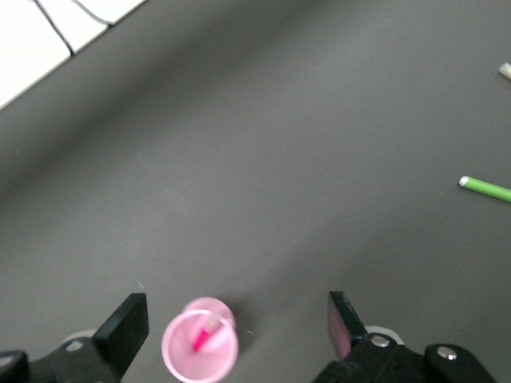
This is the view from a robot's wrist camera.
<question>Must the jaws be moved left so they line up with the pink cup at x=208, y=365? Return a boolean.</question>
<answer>true</answer>
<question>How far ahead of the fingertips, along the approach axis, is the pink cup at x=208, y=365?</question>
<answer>0.230 meters ahead.</answer>
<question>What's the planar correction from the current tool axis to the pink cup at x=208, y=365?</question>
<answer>Move 0.056 meters left and 0.186 meters down.</answer>
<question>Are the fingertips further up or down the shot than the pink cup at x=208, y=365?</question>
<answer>The fingertips are further up in the shot.</answer>
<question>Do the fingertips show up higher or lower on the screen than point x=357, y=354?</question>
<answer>In the picture, the fingertips appear higher than point x=357, y=354.</answer>
